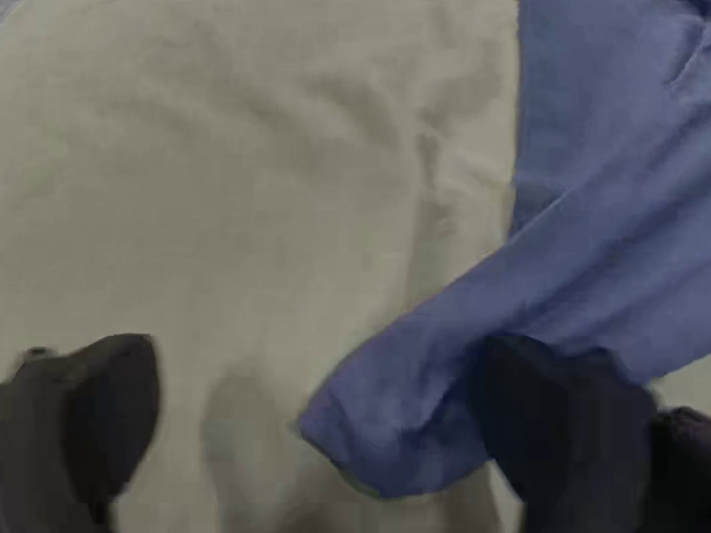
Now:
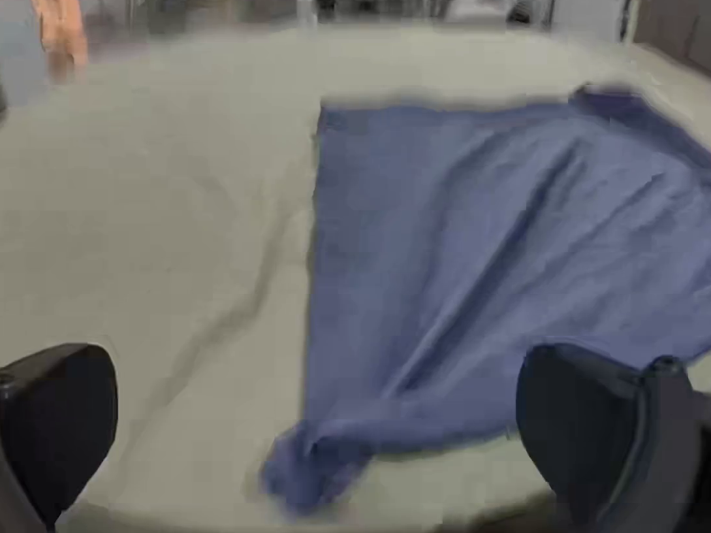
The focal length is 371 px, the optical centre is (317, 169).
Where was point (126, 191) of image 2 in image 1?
[96, 126]
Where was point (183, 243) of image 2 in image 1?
[207, 238]
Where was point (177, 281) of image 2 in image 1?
[208, 344]
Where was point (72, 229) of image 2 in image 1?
[16, 215]
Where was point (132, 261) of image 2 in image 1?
[111, 288]
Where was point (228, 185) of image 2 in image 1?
[277, 93]
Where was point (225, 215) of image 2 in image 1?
[284, 160]
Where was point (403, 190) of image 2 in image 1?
[603, 96]
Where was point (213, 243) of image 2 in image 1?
[271, 236]
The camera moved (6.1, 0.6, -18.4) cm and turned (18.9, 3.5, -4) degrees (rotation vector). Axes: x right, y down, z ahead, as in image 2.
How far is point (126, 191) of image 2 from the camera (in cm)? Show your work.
In image 1: (96, 126)
Lens distortion: too large to triangulate
Depth: about 38.7 cm
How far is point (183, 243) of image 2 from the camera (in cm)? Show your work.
In image 1: (207, 238)
Lens distortion: too large to triangulate
Depth: about 31.4 cm
